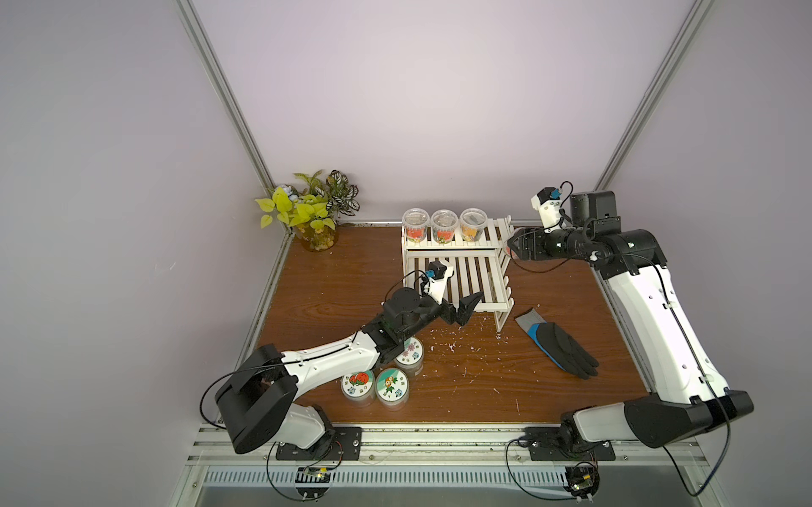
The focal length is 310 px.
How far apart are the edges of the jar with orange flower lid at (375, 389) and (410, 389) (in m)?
0.085
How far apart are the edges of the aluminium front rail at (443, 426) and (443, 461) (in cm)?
7.3
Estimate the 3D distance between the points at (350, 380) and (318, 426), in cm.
15.1
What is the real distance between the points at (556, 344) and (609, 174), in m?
0.614
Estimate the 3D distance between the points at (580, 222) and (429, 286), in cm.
30.7
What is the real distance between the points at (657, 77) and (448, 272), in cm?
80.4
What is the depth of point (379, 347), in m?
0.591
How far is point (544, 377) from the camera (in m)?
0.857
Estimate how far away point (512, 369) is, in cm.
86.8
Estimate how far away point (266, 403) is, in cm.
42.4
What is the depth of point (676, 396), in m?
0.397
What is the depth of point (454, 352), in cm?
89.7
